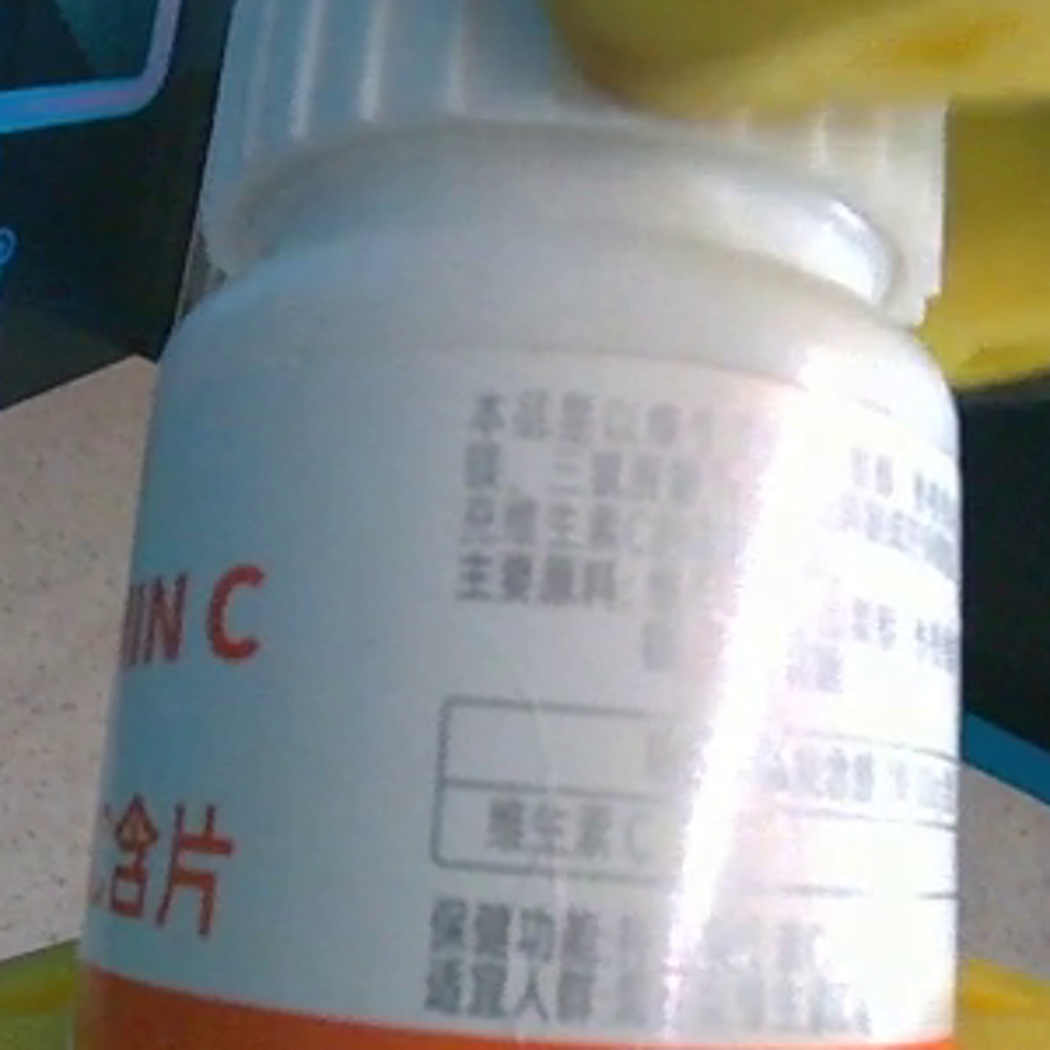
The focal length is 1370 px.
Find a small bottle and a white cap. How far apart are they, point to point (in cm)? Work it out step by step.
Small bottle: pixel (516, 1009), depth ~ 5.1 cm
White cap: pixel (390, 12), depth ~ 6.2 cm
Difference across the image ~ 4.2 cm
Depth difference = 6.2 - 5.1 = 1.1 cm
Total distance = sqrt(difference across the image**2 + depth difference**2) = sqrt(4.2**2 + 1.1**2) = 4.3 cm
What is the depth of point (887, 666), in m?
0.06
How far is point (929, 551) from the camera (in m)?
0.06
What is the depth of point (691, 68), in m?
0.06
